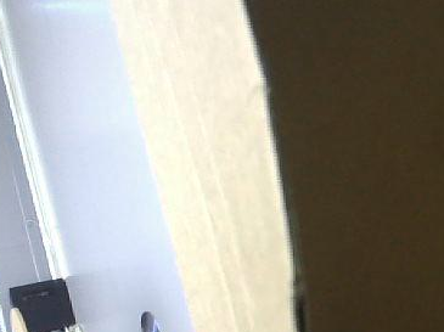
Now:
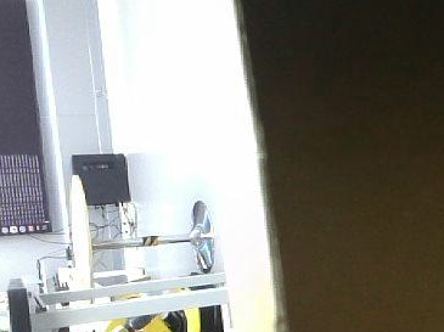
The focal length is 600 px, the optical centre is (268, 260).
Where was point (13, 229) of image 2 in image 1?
out of view
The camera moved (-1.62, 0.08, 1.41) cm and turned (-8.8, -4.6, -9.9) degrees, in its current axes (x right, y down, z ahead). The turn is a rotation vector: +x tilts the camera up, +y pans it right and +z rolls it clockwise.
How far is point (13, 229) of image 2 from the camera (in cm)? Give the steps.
Same point in image 1: out of view, so can't triangulate
Depth ≈ 443.9 cm
